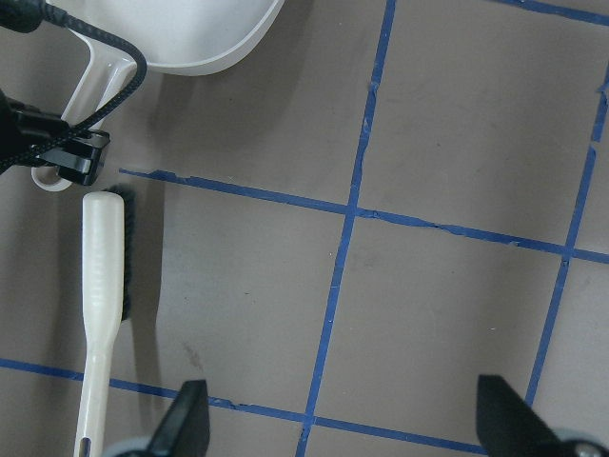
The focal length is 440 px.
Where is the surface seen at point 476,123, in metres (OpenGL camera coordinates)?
(0.179, 0.111, -0.466)

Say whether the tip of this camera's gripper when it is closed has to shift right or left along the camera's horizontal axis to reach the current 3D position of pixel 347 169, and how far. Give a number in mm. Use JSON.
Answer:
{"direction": "right", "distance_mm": 32}

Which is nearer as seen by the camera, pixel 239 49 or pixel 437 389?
pixel 239 49

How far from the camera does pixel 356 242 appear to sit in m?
0.481

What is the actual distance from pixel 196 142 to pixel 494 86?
1.043 feet

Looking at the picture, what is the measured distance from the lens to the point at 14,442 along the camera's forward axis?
0.507 m

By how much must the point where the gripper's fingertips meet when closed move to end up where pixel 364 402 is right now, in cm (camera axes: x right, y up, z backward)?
(5.4, -13.9, -34.1)

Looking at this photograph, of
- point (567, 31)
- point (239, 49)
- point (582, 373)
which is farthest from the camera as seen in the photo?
point (582, 373)

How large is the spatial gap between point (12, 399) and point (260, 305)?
305 millimetres

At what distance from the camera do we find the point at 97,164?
353 millimetres

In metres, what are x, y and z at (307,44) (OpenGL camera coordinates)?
(0.001, 0.191, -0.458)

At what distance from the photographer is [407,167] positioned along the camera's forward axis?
1.547ft

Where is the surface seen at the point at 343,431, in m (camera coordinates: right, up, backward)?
(0.042, -0.232, -0.505)

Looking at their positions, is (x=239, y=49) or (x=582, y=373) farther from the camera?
(x=582, y=373)

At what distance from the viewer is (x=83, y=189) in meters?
0.475

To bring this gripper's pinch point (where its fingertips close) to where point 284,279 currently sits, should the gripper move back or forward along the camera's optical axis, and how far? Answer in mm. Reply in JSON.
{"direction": "forward", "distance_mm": 326}

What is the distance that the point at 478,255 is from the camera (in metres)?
0.482

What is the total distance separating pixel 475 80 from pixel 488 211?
13.9cm

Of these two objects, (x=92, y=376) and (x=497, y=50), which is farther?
(x=497, y=50)

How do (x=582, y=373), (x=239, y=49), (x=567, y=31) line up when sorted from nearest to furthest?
(x=239, y=49)
(x=567, y=31)
(x=582, y=373)

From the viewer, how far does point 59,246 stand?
0.481 m

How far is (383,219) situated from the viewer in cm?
47.8

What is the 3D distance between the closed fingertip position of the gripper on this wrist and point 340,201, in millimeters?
329

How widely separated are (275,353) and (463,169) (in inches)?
11.30

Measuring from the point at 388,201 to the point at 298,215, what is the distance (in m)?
0.098

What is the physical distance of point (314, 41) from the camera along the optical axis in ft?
1.501

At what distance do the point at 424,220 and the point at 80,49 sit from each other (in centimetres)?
40.4
